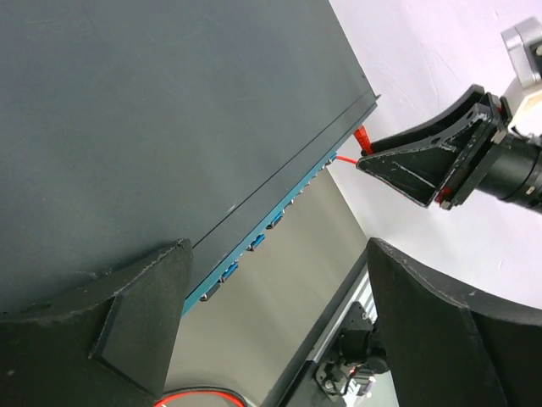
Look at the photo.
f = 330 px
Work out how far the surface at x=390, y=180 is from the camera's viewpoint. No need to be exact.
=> ~33 cm.
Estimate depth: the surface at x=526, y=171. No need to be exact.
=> ~28 cm.
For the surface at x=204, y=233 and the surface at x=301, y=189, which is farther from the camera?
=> The surface at x=301, y=189.
